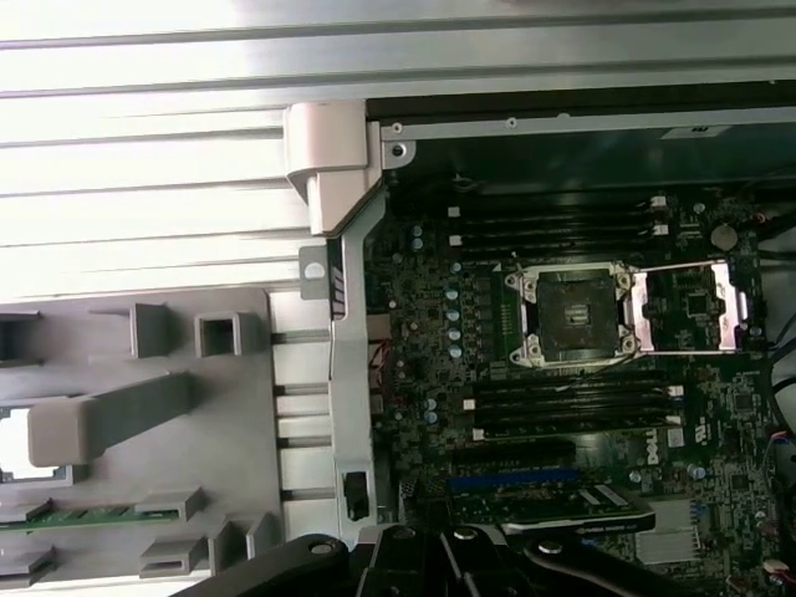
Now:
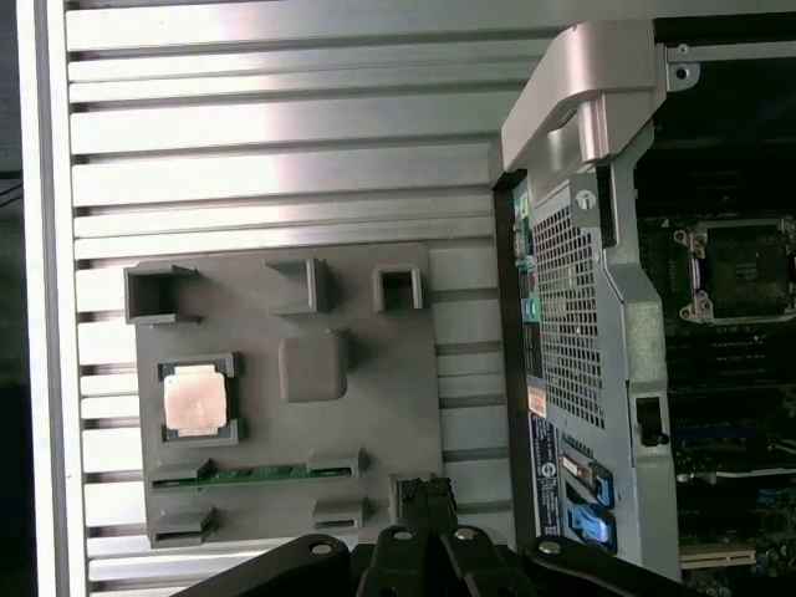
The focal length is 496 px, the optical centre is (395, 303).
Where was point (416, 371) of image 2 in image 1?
[253, 412]
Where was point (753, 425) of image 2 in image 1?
[583, 468]
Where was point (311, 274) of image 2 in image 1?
[133, 322]
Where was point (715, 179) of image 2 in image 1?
[547, 223]
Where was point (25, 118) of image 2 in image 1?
out of view
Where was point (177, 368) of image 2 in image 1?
[12, 411]
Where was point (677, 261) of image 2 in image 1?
[509, 305]
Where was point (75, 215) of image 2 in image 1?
out of view
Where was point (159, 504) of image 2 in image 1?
out of view
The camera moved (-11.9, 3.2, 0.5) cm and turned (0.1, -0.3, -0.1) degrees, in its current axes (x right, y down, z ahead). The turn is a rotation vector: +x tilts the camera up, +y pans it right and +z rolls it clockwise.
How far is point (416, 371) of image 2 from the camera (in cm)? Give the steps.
In image 1: (253, 412)
Lens distortion: small
Corrected for the turn = (253, 412) rotated by (-0.1, 0.3, 0.1) degrees = (256, 412)
Parallax in x = 256 - 416 = -160 px
Pixels from centre = 256 - 395 = -139 px
Depth = (focal length × move right - pixels from centre × move ahead) / parallax = (496 × (-11.9) - (-139) × 0.5) / (-160) = (-5902.4 - (-69.5)) / (-160) = -5832.9 / (-160) = 36.5 cm
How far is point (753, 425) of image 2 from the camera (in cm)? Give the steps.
In image 1: (583, 468)
Lens distortion: small
Corrected for the turn = (583, 468) rotated by (-0.1, 0.3, 0.1) degrees = (586, 470)
Parallax in x = 586 - 753 = -167 px
Pixels from centre = 586 - 395 = 191 px
Depth = (focal length × move right - pixels from centre × move ahead) / parallax = (496 × (-11.9) - 191 × 0.5) / (-167) = (-5902.4 - 95.5) / (-167) = -5997.9 / (-167) = 35.9 cm
